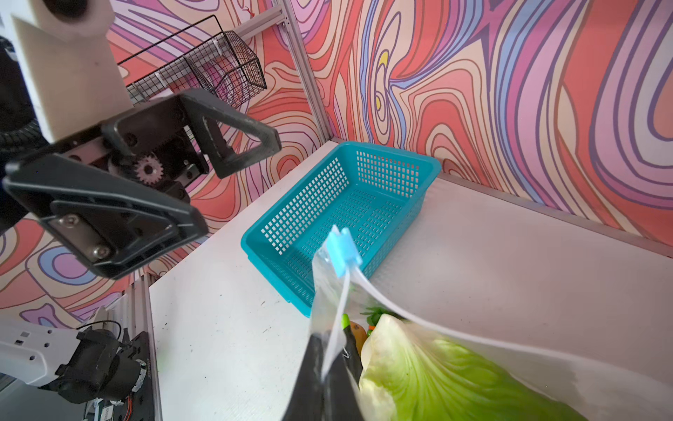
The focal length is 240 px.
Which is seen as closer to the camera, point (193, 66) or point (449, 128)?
point (449, 128)

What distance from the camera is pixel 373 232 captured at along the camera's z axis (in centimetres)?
51.4

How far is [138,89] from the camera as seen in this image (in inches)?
20.50

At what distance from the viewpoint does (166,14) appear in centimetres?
53.3

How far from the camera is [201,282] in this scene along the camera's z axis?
0.60 m

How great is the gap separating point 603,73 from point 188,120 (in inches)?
19.32

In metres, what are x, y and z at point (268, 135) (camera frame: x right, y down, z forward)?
(-0.037, -0.047, 0.160)

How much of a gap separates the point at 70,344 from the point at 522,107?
813 millimetres

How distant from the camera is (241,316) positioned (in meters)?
0.49

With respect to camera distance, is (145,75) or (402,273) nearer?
(402,273)

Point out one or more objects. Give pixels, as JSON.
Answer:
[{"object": "empty teal mesh basket", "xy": [400, 149]}, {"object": "green-white cabbage", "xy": [436, 379]}]

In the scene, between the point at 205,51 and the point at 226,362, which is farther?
the point at 205,51

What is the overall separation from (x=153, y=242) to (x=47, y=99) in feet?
0.28

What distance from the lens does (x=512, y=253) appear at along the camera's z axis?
39.2cm

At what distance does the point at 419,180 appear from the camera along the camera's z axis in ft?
1.59

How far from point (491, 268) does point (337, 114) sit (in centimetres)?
62.0

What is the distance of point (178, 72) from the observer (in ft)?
1.84

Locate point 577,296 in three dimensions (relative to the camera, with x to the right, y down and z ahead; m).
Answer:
(0.352, 0.113, 0.326)
